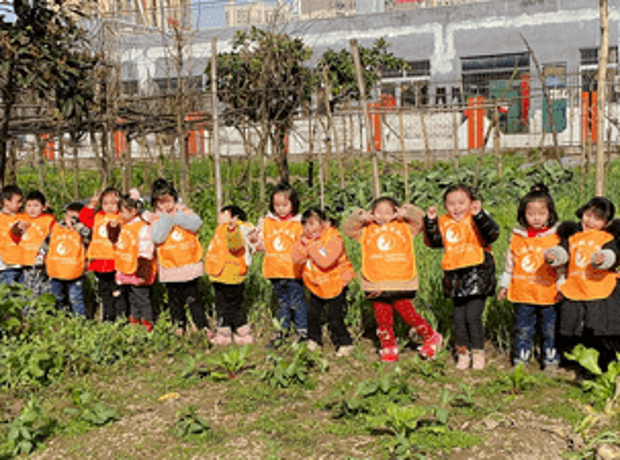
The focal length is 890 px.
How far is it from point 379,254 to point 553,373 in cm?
158

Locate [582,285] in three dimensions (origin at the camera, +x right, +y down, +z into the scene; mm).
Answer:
(1965, 402, 6566)

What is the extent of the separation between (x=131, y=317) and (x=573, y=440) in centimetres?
452

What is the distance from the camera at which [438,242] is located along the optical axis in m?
7.10

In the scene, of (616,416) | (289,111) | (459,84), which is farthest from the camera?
(459,84)

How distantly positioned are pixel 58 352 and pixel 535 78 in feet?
68.9

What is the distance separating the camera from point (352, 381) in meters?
6.39

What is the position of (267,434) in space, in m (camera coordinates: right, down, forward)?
(-0.27, 1.26, 5.48)

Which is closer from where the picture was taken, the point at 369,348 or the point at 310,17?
the point at 369,348

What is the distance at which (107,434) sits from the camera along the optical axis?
5683 mm

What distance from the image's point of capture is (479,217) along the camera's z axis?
7014mm

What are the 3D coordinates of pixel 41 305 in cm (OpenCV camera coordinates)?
(-243, 68, 796)

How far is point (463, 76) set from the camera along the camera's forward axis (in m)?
26.7

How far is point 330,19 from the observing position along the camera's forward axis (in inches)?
1105

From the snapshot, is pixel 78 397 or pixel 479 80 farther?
pixel 479 80

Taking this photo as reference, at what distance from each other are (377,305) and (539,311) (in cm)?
126

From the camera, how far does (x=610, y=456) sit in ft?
16.0

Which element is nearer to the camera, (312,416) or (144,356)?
(312,416)

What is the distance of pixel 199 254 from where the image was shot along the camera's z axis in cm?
807

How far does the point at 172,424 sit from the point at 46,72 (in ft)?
13.2

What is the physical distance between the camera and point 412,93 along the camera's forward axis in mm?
26896

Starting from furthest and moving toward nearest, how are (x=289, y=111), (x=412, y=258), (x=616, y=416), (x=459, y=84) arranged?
1. (x=459, y=84)
2. (x=289, y=111)
3. (x=412, y=258)
4. (x=616, y=416)

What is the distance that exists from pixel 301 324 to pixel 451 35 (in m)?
20.8
